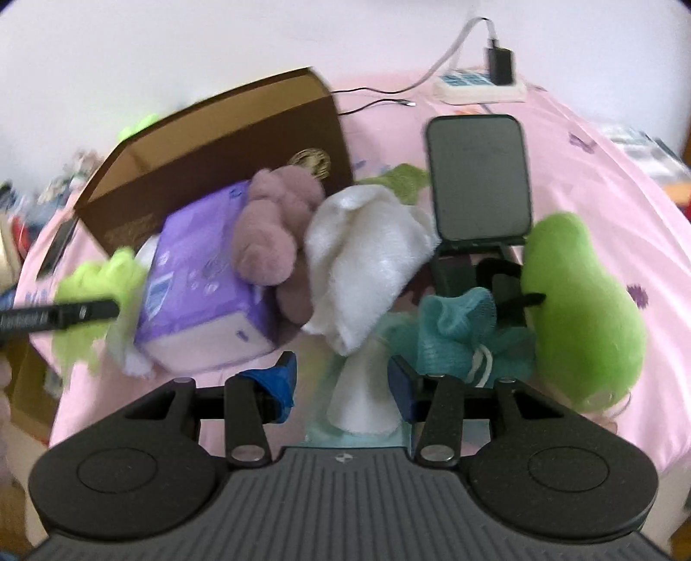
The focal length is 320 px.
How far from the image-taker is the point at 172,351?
0.202 metres

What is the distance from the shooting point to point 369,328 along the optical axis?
18.6 cm

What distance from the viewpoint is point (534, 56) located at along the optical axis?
0.541m

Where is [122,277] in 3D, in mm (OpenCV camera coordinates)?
(-172, -3, 204)

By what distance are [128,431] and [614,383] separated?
191mm

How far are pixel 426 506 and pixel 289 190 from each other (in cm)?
24.7

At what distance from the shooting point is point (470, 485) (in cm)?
4.6

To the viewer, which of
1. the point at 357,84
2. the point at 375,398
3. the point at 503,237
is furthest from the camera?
the point at 357,84

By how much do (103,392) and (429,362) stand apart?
0.943 feet

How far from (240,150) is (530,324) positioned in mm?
270

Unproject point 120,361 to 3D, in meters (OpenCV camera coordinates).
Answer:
(-0.177, 0.062, 0.200)

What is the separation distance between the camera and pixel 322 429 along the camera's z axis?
173 mm

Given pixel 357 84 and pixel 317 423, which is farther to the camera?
pixel 357 84

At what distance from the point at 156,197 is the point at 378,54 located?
569 millimetres

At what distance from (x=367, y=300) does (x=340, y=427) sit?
74 millimetres

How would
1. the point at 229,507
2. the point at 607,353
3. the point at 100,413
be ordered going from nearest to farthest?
the point at 229,507 → the point at 607,353 → the point at 100,413

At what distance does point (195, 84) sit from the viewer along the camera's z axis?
571mm

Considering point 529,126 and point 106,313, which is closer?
point 106,313

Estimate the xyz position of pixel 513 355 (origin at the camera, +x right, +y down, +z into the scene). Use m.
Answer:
(0.091, 0.040, 0.156)

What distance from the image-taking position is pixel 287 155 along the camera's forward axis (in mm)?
286

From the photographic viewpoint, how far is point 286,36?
0.521 meters

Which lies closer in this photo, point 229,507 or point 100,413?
point 229,507

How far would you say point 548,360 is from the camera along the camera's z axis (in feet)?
0.465
